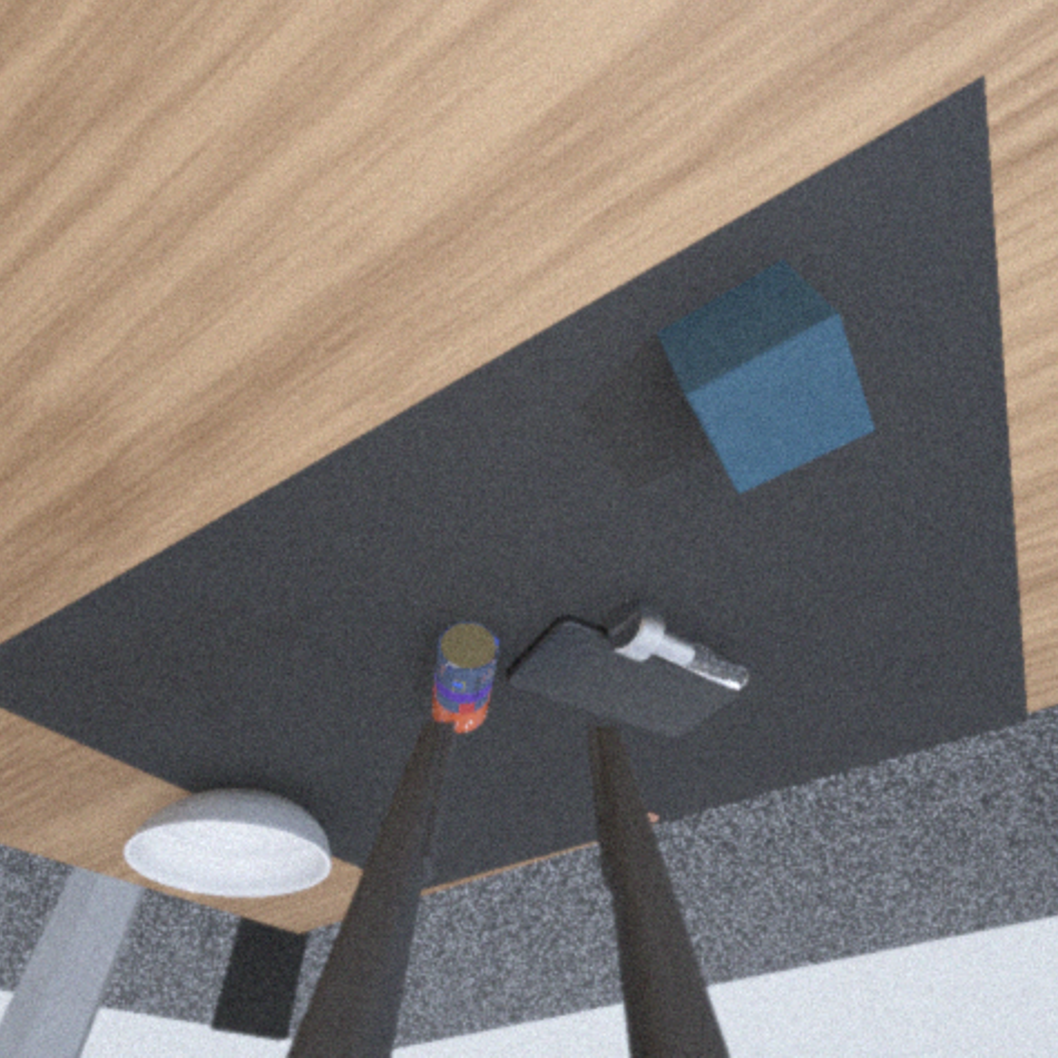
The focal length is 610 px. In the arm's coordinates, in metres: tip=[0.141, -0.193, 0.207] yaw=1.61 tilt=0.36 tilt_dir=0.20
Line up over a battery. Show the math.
Battery: pixel (464, 673)
Spot straight below the gripper: (511, 385)
Gap right in the picture: about -0.025 m
Gap up in the picture: about -0.149 m
Picture right, in the arm's axes = (cos(yaw), sin(yaw)) = (cos(1.61), sin(1.61)) = (-0.039, 0.999)
Picture up, in the arm's axes = (-sin(yaw), cos(yaw)) = (-0.999, -0.039)
Move = gap right * picture right + gap up * picture up = -0.025 * (-0.039, 0.999) + (-0.149) * (-0.999, -0.039) = (0.150, -0.019) m
Target = tip + move = (0.141, -0.193) + (0.150, -0.019) = (0.291, -0.212) m
Length of the move = sqrt(0.150^2 + (-0.019)^2) = 0.151 m
Lined up to begin with (within 0.02 m)? 0.151 >= 0.02, so no
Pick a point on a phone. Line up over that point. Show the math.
Phone: pixel (615, 680)
Spot straight below the gripper: (511, 385)
Gap right in the picture: about 0.063 m
Gap up in the picture: about -0.195 m
Picture right, in the arm's axes = (cos(yaw), sin(yaw)) = (cos(1.61), sin(1.61)) = (-0.039, 0.999)
Picture up, in the arm's axes = (-sin(yaw), cos(yaw)) = (-0.999, -0.039)
Move = gap right * picture right + gap up * picture up = 0.063 * (-0.039, 0.999) + (-0.195) * (-0.999, -0.039) = (0.192, 0.071) m
Target = tip + move = (0.141, -0.193) + (0.192, 0.071) = (0.333, -0.122) m
Length of the move = sqrt(0.192^2 + 0.071^2) = 0.205 m
Lined up to begin with (within 0.02 m)? 0.205 >= 0.02, so no
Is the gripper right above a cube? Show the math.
Cube: pixel (769, 375)
Spot straight below the gripper: (511, 385)
Gap right in the picture: about 0.080 m
Gap up in the picture: about 0.031 m
Picture right, in the arm's axes = (cos(yaw), sin(yaw)) = (cos(1.61), sin(1.61)) = (-0.039, 0.999)
Picture up, in the arm's axes = (-sin(yaw), cos(yaw)) = (-0.999, -0.039)
Move = gap right * picture right + gap up * picture up = 0.080 * (-0.039, 0.999) + 0.031 * (-0.999, -0.039) = (-0.034, 0.079) m
Target = tip + move = (0.141, -0.193) + (-0.034, 0.079) = (0.107, -0.114) m
Length of the move = sqrt((-0.034)^2 + 0.079^2) = 0.086 m
Lined up (within 0.02 m)? 0.086 >= 0.02, so no
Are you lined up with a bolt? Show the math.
Bolt: pixel (649, 635)
Spot straight below the gripper: (511, 385)
Gap right in the picture: about 0.071 m
Gap up in the picture: about -0.129 m
Picture right, in the arm's axes = (cos(yaw), sin(yaw)) = (cos(1.61), sin(1.61)) = (-0.039, 0.999)
Picture up, in the arm's axes = (-sin(yaw), cos(yaw)) = (-0.999, -0.039)
Move = gap right * picture right + gap up * picture up = 0.071 * (-0.039, 0.999) + (-0.129) * (-0.999, -0.039) = (0.126, 0.076) m
Target = tip + move = (0.141, -0.193) + (0.126, 0.076) = (0.267, -0.117) m
Length of the move = sqrt(0.126^2 + 0.076^2) = 0.147 m
Lined up (within 0.02 m)? 0.147 >= 0.02, so no
